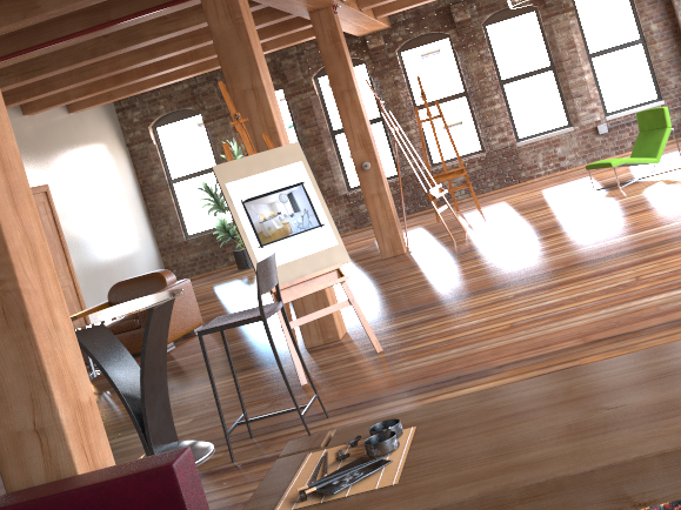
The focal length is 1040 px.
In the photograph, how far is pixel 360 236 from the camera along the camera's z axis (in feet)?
54.0

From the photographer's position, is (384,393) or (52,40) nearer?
(384,393)

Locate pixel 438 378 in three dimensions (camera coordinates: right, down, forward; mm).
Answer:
(564, 709, 6058)

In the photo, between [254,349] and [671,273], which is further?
[254,349]

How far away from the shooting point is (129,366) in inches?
240

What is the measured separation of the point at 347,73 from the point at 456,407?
30.6 ft

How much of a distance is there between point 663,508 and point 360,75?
14376 millimetres

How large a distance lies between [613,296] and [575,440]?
424 centimetres

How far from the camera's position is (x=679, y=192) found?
10562 mm

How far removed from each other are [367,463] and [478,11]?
1447 centimetres

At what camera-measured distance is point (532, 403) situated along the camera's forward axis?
3.10 metres

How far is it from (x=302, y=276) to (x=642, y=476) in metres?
4.87

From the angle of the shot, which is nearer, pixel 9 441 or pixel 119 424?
pixel 9 441

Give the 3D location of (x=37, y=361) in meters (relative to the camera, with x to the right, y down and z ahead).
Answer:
(-1.08, 0.37, 3.82)

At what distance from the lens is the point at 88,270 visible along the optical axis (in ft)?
50.5

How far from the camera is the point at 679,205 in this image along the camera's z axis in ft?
31.9

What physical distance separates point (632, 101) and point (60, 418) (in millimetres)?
14241

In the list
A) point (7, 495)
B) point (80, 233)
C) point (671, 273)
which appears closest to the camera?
point (7, 495)

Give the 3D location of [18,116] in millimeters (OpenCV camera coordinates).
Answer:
(-4438, -1914, 14481)

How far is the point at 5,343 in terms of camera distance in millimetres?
3829

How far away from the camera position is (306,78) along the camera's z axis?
17.2 m

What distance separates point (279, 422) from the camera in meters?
6.22

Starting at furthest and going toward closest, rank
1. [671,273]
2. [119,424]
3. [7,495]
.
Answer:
[119,424] > [671,273] > [7,495]
